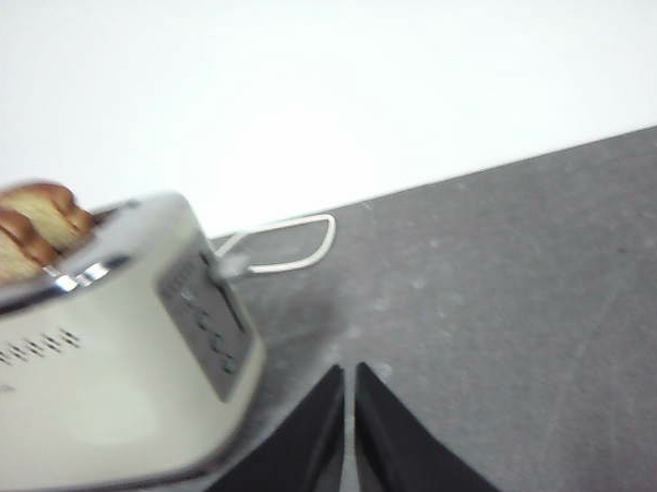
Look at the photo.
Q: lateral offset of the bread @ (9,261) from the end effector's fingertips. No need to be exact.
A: 9 inches to the left
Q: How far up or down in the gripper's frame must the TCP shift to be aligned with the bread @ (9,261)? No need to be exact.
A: 2 inches down
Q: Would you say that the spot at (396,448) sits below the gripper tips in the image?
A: yes
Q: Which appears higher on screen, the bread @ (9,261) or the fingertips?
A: the bread @ (9,261)
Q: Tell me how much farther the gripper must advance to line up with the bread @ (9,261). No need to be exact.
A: 8 inches
